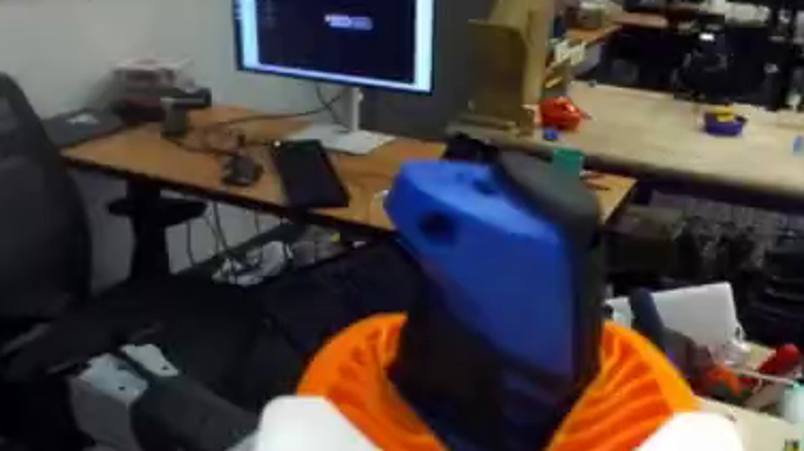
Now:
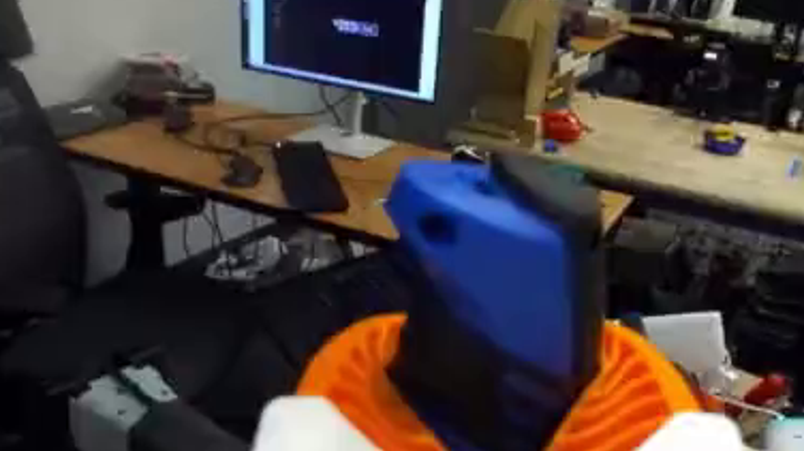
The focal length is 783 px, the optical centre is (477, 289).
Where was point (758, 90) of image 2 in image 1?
[756, 73]
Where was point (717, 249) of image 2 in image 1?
[723, 233]
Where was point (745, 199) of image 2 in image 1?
[748, 177]
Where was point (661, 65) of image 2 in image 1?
[658, 52]
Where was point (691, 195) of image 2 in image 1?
[694, 176]
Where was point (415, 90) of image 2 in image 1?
[412, 82]
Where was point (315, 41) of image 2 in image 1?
[309, 39]
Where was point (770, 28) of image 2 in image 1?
[765, 12]
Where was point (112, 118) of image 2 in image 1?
[110, 126]
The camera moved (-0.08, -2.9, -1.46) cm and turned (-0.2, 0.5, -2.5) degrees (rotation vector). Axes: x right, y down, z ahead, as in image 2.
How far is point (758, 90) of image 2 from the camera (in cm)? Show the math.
Same point in image 1: (756, 73)
Lens distortion: small
Corrected for the turn = (756, 73) rotated by (0.2, -0.5, 2.5) degrees = (758, 83)
Shift in y = 83 - 90 = -7 px, too small to triangulate
Depth by eye ≈ 483.4 cm
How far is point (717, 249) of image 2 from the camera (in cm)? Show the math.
Same point in image 1: (723, 233)
Lens distortion: small
Corrected for the turn = (723, 233) rotated by (0.2, -0.5, 2.5) degrees = (718, 241)
Shift in y = 241 - 249 = -8 px, too small to triangulate
Depth by eye ≈ 306.8 cm
